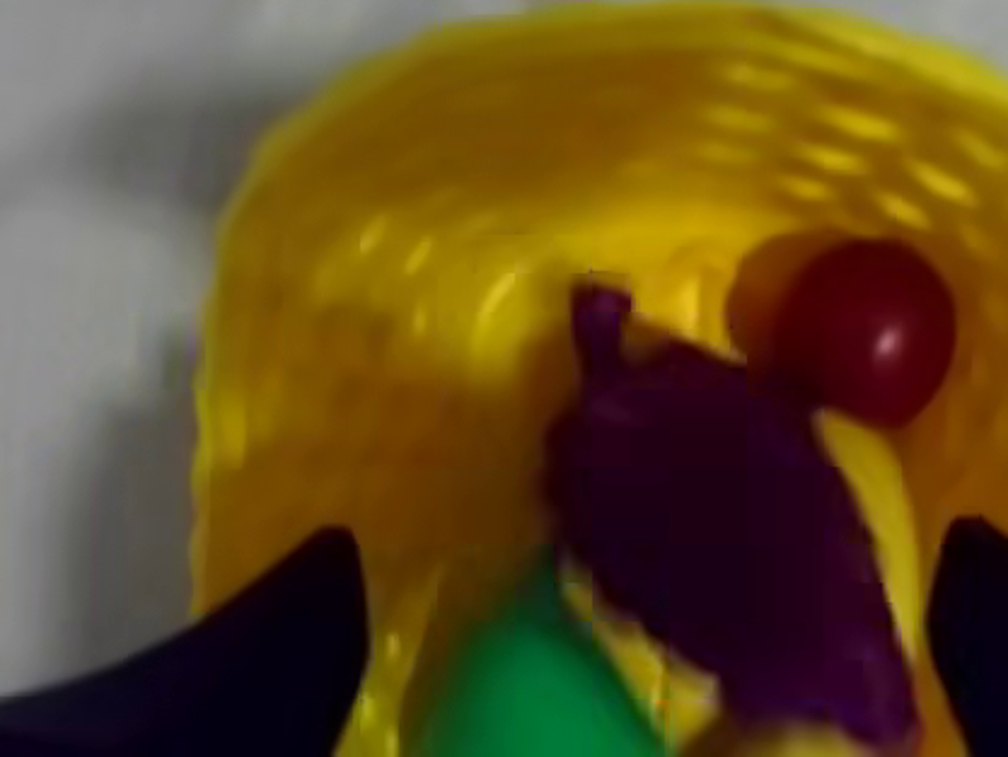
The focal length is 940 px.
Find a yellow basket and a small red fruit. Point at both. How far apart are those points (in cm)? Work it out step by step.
Yellow basket: pixel (426, 211), depth: about 21.6 cm
Small red fruit: pixel (869, 327), depth: about 23.4 cm
Offset across the image: about 11.2 cm
Depth offset = 23.4 - 21.6 = 1.8 cm
Distance = sqrt(offset across the image^2 + depth offset^2) = sqrt(11.2^2 + 1.8^2) = 11.3 cm
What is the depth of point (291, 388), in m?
0.19
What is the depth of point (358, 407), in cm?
21.2
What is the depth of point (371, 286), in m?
0.21
